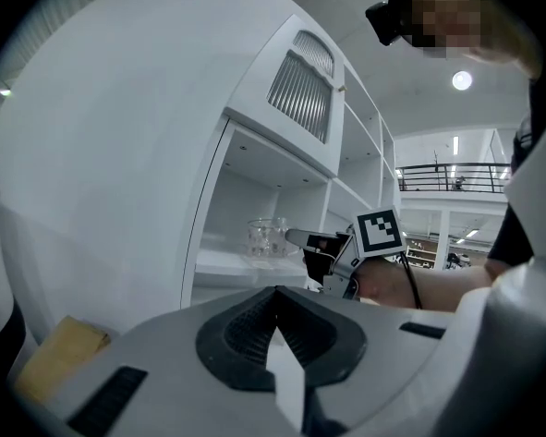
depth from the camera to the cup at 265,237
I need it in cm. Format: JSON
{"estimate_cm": 28}
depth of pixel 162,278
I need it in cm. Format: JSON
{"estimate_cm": 17}
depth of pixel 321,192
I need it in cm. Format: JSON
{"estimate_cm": 36}
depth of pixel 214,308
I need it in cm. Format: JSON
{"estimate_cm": 7}
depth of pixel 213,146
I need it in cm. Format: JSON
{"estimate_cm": 19}
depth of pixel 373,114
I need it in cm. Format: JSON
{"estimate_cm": 60}
